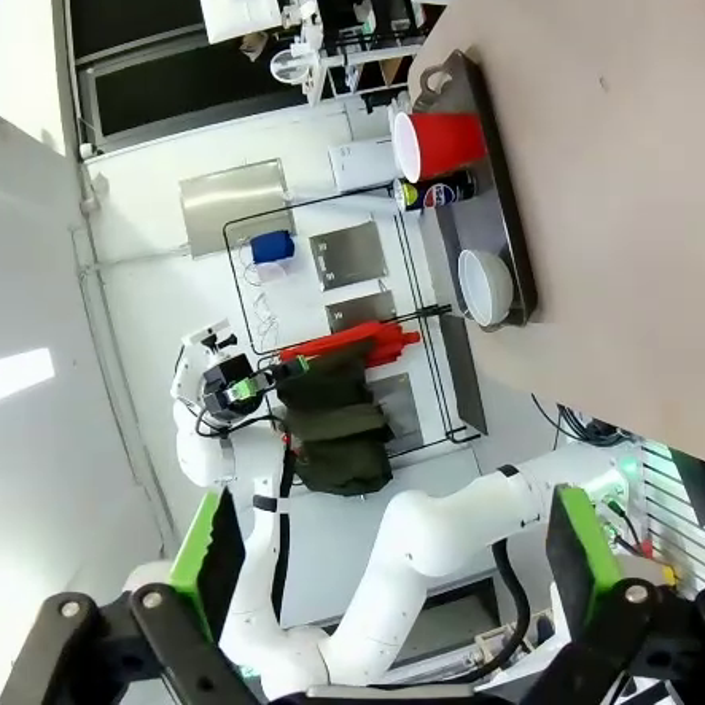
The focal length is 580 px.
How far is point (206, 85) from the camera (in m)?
3.93
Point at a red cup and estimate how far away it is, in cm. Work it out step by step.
Pixel: (433, 144)
Edge pixels: (440, 113), (440, 174)
Size in pixels = 174 − 113 = 61 px
Physical size ≈ 8.4 cm
Distance from the camera = focal length × physical size ÷ size in pixels = 580 × 8.4 ÷ 61 = 79.9 cm
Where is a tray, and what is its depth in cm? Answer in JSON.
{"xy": [482, 223], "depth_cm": 86.4}
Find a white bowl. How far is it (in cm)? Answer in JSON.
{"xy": [486, 282], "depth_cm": 77.6}
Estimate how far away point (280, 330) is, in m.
4.06
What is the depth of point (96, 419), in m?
3.46
